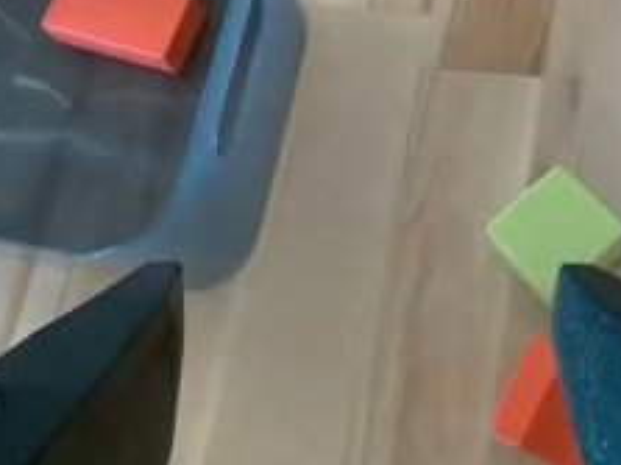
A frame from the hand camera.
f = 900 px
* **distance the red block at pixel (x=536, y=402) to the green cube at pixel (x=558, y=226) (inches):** 2.0
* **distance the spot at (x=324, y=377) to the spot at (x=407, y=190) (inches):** 2.8
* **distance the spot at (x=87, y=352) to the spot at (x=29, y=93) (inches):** 12.5
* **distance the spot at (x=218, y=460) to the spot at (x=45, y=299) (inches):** 3.7
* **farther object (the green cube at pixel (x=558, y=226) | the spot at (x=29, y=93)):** spot at (x=29, y=93)
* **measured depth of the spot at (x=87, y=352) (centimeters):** 8.0
